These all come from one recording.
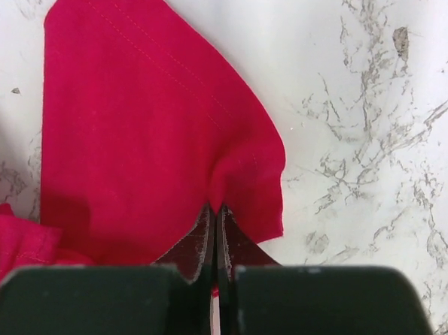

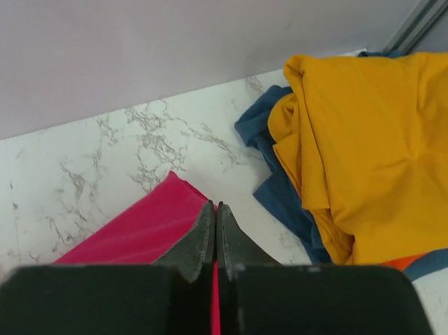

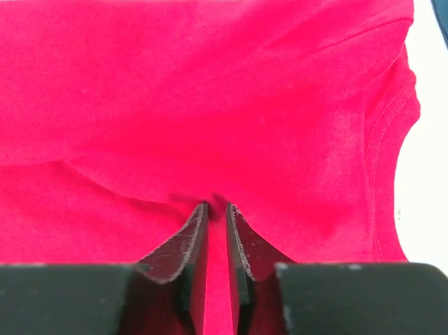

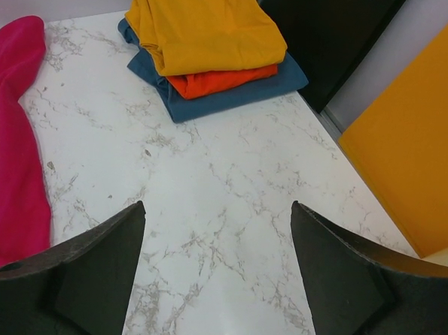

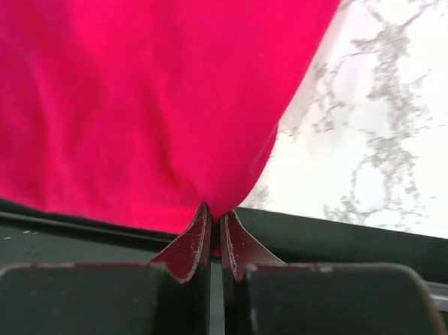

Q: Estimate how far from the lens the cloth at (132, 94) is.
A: Approx. 0.163 metres
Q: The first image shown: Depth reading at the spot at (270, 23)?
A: Approx. 0.136 metres
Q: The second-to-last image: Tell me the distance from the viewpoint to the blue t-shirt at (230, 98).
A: Approx. 0.461 metres
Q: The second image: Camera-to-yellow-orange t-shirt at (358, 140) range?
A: Approx. 0.292 metres
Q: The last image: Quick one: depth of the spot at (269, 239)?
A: Approx. 0.198 metres
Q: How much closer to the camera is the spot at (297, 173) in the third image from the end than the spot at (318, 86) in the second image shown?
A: 0.089 metres
